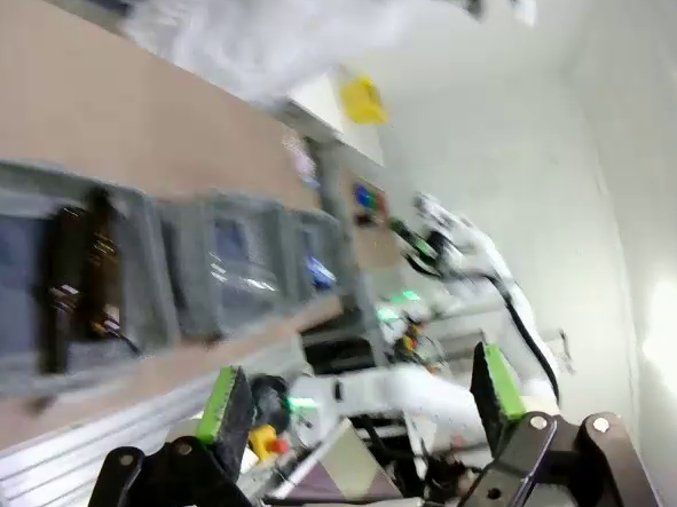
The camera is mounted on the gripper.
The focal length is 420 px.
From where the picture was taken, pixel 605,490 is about 7.2 centimeters away.
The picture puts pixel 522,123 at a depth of 359.2 centimeters.
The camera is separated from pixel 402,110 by 401.5 centimeters.
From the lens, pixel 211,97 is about 83.6 centimeters away.
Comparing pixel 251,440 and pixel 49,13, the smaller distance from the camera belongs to pixel 49,13.
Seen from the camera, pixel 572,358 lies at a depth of 351.3 centimeters.
